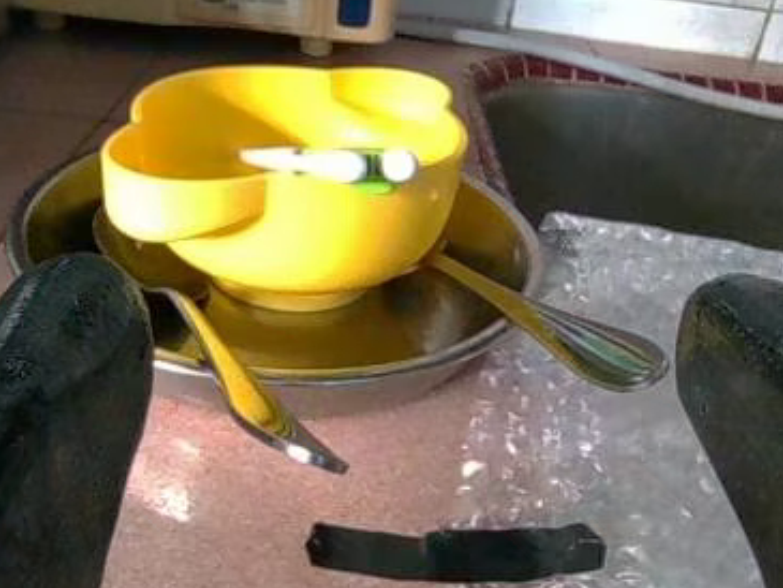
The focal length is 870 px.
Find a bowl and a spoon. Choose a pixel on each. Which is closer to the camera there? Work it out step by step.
Bowl: at (284, 239), depth ≈ 23.4 cm
Spoon: at (254, 398), depth ≈ 18.9 cm
Compare the depths: 18.9 < 23.4
Closer to the camera: spoon
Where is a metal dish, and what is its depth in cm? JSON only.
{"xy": [406, 340], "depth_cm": 25.3}
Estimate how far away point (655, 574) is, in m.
0.179
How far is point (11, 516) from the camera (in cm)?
6.5
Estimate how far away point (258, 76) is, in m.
0.309
